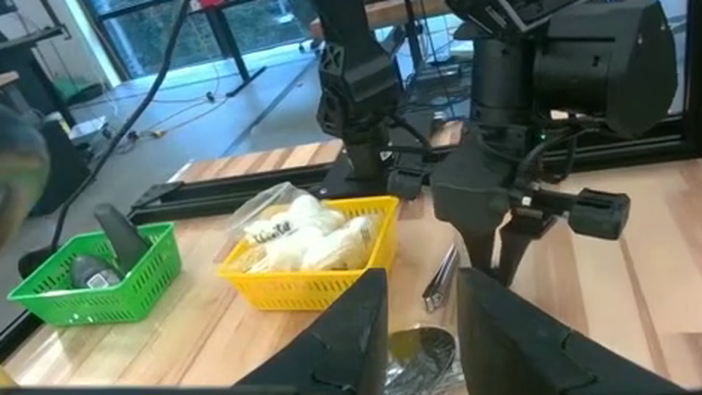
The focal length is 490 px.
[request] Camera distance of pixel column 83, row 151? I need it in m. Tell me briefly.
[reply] Pixel column 83, row 151 sits 3.925 metres from the camera.
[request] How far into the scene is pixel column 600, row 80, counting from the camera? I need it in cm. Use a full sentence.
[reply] Along the camera's viewing axis, pixel column 600, row 80 is 27.6 centimetres out.
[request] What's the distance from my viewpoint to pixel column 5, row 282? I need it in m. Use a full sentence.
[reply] The z-distance from the camera to pixel column 5, row 282 is 2.719 metres.
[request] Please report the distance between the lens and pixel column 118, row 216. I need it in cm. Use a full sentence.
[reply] From the viewpoint of this photo, pixel column 118, row 216 is 52.2 centimetres away.
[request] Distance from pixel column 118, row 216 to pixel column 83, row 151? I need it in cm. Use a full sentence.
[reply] The segment joining pixel column 83, row 151 and pixel column 118, row 216 has a length of 389.1 centimetres.
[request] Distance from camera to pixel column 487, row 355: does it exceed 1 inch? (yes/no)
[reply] yes
